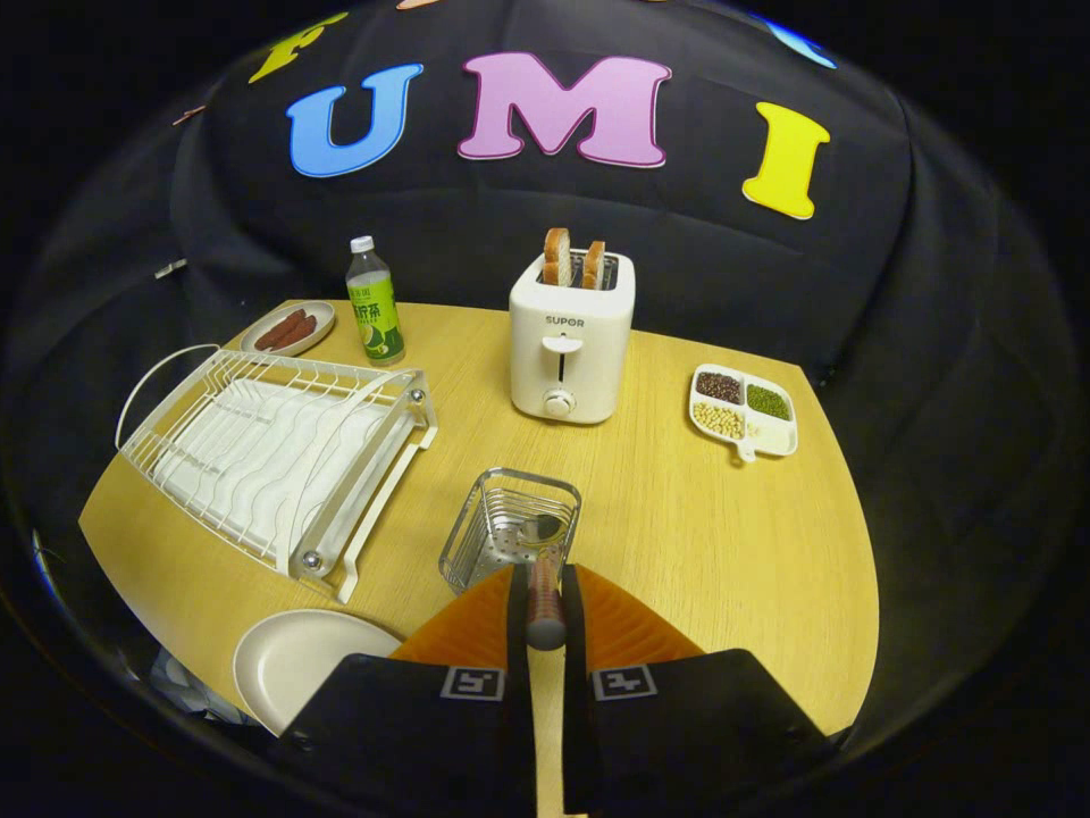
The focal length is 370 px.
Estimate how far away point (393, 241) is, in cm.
58.1
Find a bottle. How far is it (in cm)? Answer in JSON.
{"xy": [370, 276], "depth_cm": 38.3}
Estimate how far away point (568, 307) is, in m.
0.312
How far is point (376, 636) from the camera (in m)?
0.204
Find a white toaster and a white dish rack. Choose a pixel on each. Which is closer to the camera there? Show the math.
White toaster: pixel (567, 319), depth ≈ 31.5 cm
White dish rack: pixel (269, 444), depth ≈ 34.9 cm
Depths: 31.5 < 34.9
Closer to the camera: white toaster
